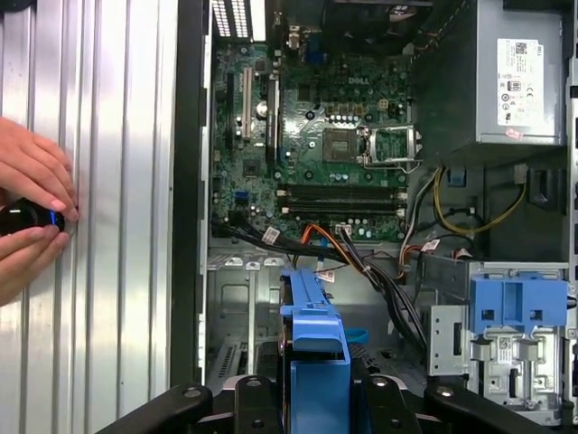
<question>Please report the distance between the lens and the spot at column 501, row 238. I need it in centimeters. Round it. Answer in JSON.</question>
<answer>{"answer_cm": 42}</answer>
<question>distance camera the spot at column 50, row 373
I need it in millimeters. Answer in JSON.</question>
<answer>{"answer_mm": 448}</answer>
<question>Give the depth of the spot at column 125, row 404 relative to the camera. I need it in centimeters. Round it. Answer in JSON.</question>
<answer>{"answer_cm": 45}</answer>
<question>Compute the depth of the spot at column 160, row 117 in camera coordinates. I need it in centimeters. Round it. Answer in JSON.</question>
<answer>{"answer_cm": 46}</answer>
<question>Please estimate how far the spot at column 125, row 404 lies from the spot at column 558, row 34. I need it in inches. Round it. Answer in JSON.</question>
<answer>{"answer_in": 24}</answer>
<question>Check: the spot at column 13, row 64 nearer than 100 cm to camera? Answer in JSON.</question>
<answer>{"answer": true}</answer>
